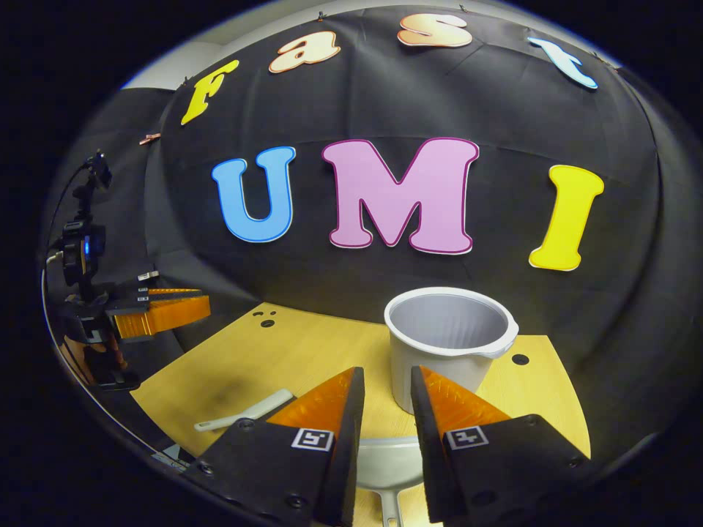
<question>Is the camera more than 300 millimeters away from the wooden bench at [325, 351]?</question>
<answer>yes</answer>
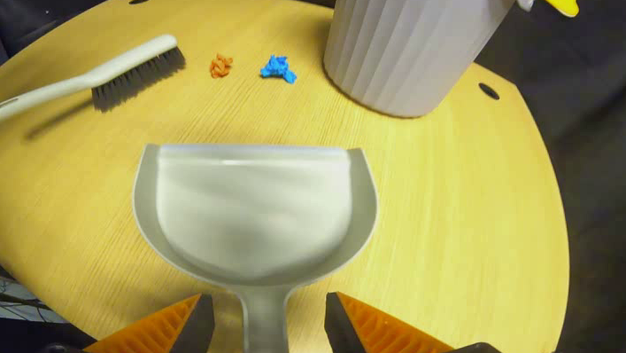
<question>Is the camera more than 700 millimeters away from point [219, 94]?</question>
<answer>no</answer>
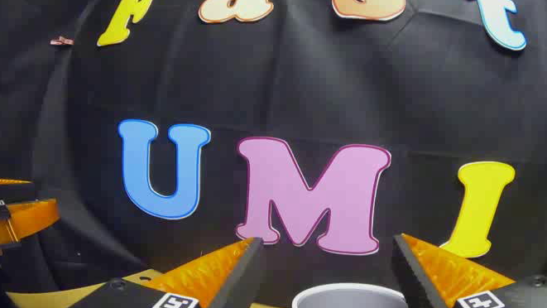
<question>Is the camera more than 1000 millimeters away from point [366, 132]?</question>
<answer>no</answer>
